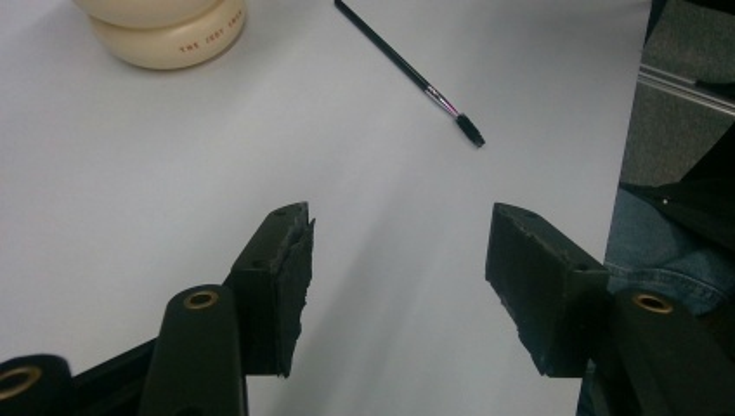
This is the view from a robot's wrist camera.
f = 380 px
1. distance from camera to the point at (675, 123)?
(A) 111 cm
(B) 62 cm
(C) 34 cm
(A) 111 cm
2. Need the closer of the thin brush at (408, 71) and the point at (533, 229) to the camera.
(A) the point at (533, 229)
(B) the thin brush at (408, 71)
(A) the point at (533, 229)
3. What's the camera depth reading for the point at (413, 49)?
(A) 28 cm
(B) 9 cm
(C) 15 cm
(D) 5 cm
(A) 28 cm
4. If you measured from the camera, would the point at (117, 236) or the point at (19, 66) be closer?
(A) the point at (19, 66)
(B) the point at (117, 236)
(B) the point at (117, 236)
